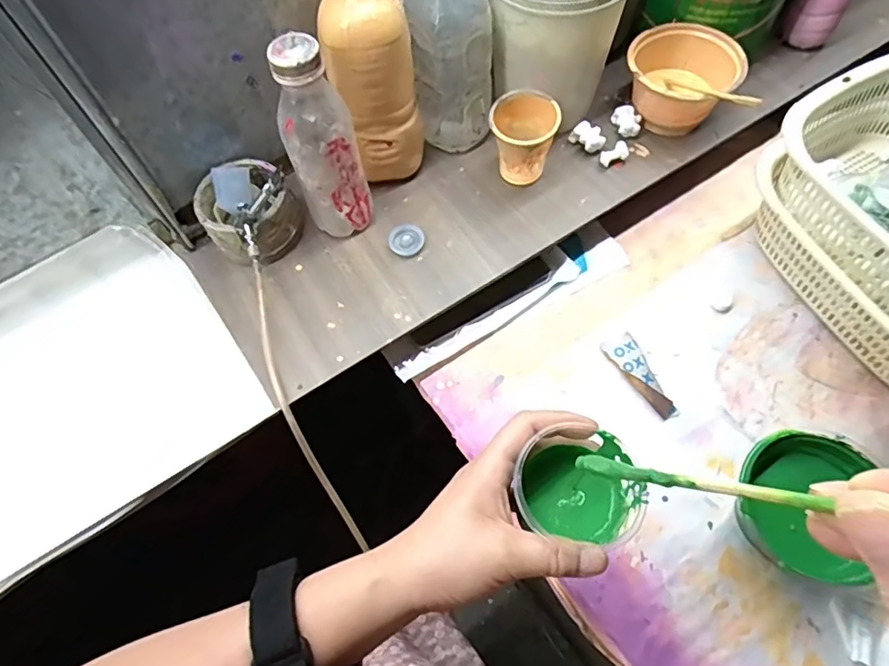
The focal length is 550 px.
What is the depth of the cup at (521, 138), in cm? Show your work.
Edges: (525, 89), (525, 186)
Physical span ~ 9.8 cm
Span in pixels = 186 - 89 = 97 px
Depth = focal length * physical span / span in pixels = 550 * 9.8 / 97 = 55.6 cm
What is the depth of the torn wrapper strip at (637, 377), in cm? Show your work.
Edges: (611, 338), (676, 413)
Physical span ~ 9.5 cm
Span in pixels = sqrt((676 - 611)**2 + (413 - 338)**2) = 99 px
Depth = focal length * physical span / span in pixels = 550 * 9.5 / 99 = 52.8 cm
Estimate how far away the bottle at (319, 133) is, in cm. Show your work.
Edges: (284, 33), (352, 235)
Physical span ~ 18.9 cm
Span in pixels = sqrt((352 - 284)**2 + (235 - 33)**2) = 213 px
Depth = focal length * physical span / span in pixels = 550 * 18.9 / 213 = 48.8 cm
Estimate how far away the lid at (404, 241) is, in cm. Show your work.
Edges: (387, 241), (425, 241)
Physical span ~ 3.8 cm
Span in pixels = 425 - 387 = 38 px
Depth = focal length * physical span / span in pixels = 550 * 3.8 / 38 = 55.0 cm
